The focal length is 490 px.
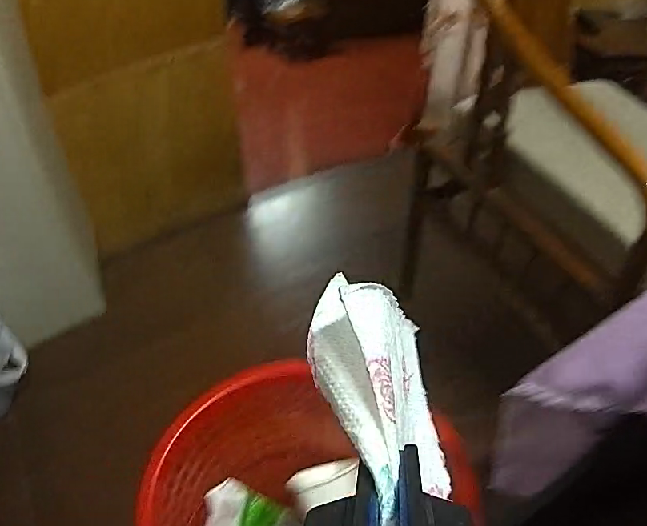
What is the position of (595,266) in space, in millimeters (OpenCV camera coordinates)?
(372, -5, 609)

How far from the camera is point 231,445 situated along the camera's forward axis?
13.61 inches

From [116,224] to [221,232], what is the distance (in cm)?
34.4

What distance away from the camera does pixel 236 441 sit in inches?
13.71

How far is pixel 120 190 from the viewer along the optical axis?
54.07 inches

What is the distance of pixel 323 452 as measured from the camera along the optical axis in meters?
0.380

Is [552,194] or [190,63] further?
[190,63]

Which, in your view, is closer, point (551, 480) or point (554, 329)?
point (551, 480)

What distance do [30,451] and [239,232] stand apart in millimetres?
806

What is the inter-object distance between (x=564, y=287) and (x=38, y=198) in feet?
3.251

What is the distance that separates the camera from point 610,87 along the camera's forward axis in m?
0.892

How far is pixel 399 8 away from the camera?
302.4 cm

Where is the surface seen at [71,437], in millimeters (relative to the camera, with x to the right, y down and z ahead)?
(-534, 334, 883)

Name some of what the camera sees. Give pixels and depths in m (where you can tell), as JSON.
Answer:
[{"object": "folded paper napkin", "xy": [370, 359], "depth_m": 0.113}, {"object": "red basket", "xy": [198, 443], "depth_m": 0.319}, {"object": "wooden chair", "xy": [598, 178], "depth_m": 0.632}, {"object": "paper cup", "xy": [322, 479]}]

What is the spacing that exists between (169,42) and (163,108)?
195mm

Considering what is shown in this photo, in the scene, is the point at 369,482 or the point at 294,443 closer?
the point at 369,482

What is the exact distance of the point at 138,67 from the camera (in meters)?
1.201

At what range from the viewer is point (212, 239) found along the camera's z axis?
4.511ft
